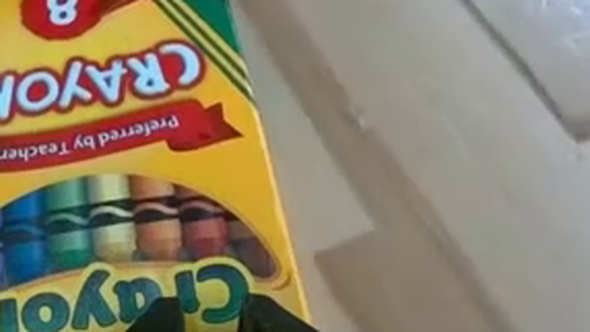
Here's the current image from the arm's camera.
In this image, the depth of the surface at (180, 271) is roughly 0.107 m.
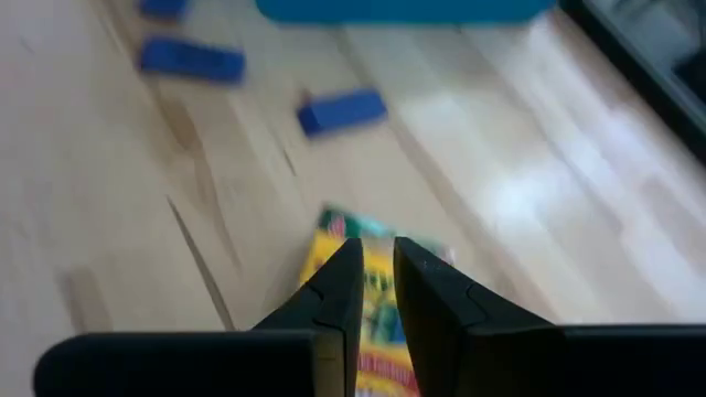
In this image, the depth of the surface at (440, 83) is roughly 0.234 m.
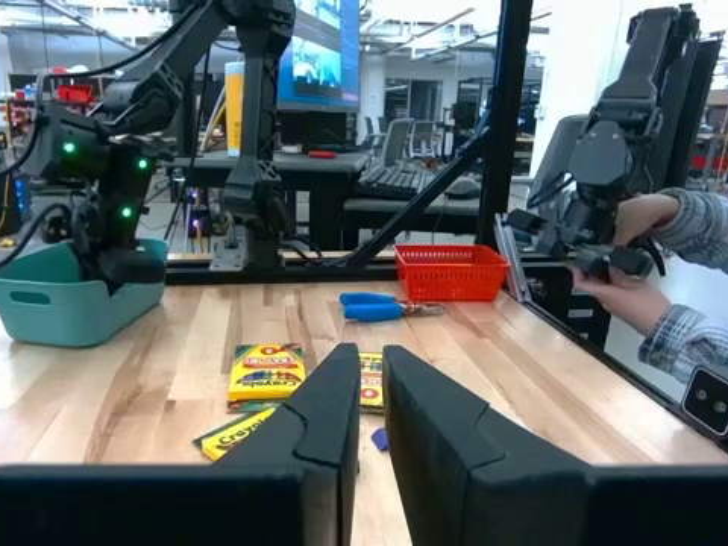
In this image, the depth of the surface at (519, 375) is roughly 0.474 m.
